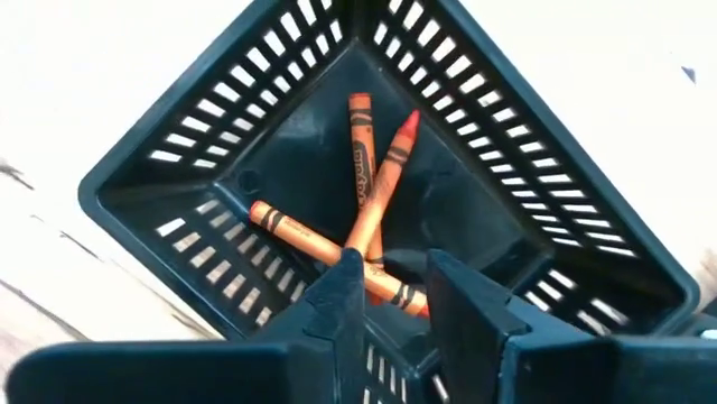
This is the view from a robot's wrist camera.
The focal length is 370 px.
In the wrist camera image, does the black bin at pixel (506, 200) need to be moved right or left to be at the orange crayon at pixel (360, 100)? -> left
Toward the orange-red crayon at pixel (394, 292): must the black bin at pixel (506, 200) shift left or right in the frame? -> left
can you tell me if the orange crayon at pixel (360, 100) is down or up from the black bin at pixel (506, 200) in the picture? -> up
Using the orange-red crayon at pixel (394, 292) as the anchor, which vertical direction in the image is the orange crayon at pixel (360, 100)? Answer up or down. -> up
